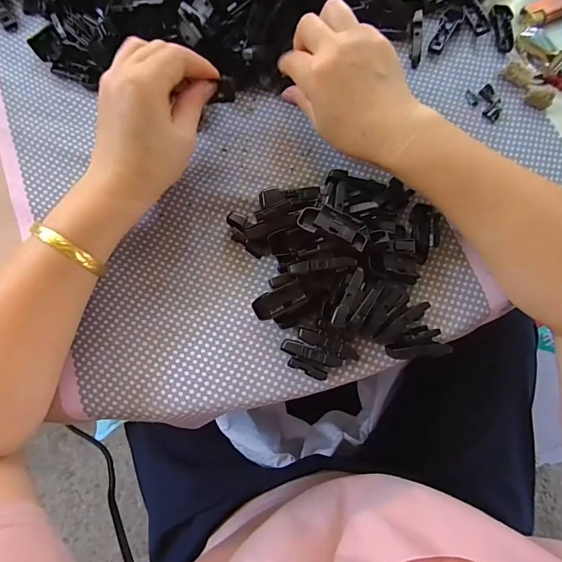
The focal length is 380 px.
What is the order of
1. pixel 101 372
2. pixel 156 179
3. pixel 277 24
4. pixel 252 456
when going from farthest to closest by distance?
1. pixel 252 456
2. pixel 277 24
3. pixel 101 372
4. pixel 156 179

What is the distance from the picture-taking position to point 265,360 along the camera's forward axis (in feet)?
0.923

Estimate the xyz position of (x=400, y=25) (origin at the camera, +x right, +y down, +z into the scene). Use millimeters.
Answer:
(107, -229, 338)

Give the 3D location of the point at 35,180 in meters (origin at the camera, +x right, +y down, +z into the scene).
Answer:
(-0.201, -0.082, 0.306)

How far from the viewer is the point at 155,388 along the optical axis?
274 millimetres

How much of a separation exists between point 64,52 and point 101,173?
16.8 centimetres

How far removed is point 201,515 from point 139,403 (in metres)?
0.274

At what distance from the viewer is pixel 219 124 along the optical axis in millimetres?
321

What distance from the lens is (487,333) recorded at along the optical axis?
48.6 cm

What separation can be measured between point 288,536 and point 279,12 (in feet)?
1.340

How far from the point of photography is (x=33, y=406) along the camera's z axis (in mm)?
251

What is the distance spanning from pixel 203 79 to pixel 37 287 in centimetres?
17.9

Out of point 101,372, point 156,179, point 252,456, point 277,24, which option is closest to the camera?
point 156,179

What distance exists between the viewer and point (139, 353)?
279 millimetres

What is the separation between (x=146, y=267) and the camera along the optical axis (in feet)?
0.963

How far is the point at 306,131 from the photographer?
319mm

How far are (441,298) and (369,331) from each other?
0.067 m

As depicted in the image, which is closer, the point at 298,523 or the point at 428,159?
the point at 428,159

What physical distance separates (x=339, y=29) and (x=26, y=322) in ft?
0.931

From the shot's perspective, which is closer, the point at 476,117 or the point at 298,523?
the point at 298,523

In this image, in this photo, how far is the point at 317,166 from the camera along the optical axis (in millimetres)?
311

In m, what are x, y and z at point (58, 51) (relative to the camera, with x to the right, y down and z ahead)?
(-0.193, -0.198, 0.323)

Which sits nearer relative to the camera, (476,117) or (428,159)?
(428,159)
